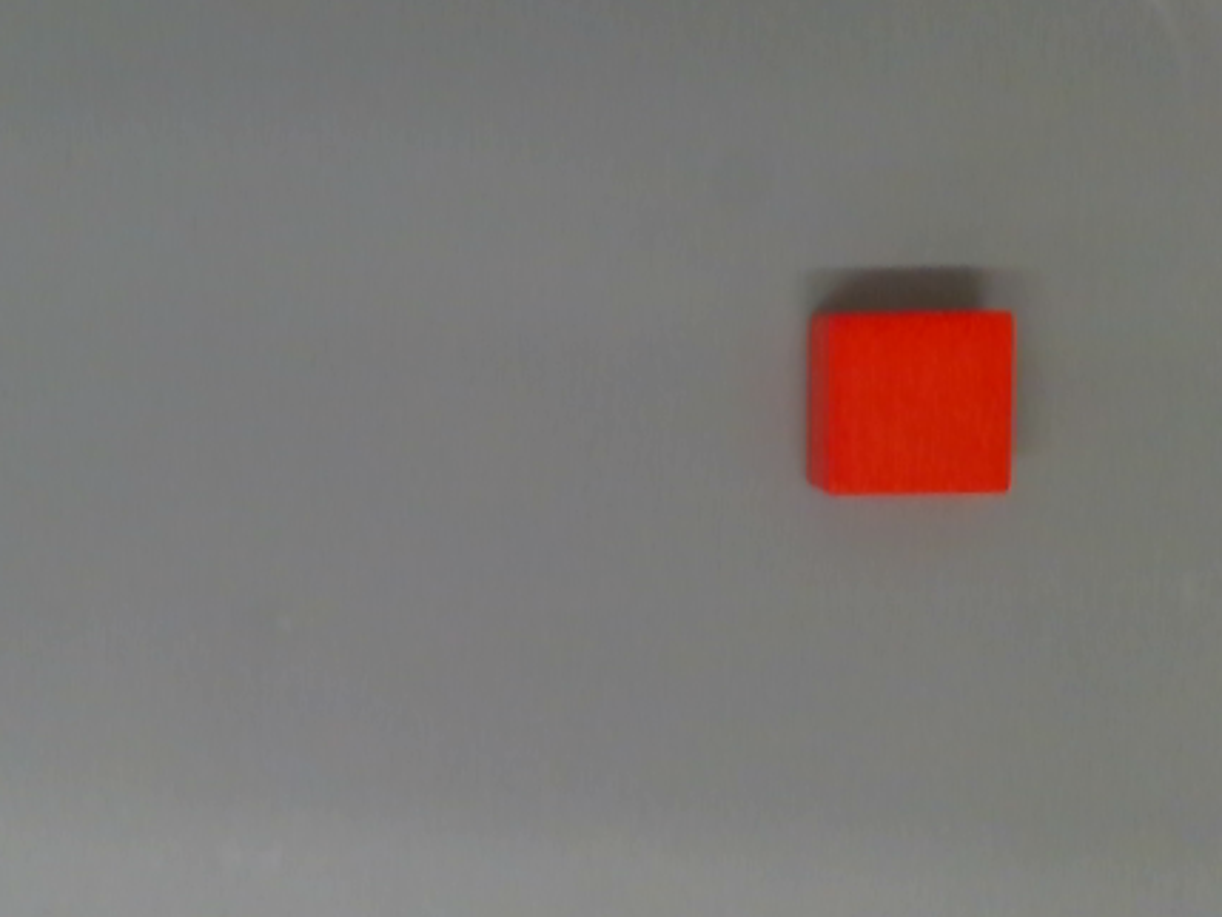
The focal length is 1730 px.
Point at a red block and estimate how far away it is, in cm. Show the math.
Pixel: (907, 388)
Opposite edges: (810, 402), (1012, 402)
Size in pixels = 1012 - 810 = 202 px
True size: about 4.8 cm
Depth = focal length * true size / size in pixels = 1730 * 4.8 / 202 = 41.1 cm
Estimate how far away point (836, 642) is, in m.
0.44
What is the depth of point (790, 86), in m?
0.44
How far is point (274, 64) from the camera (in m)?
0.43
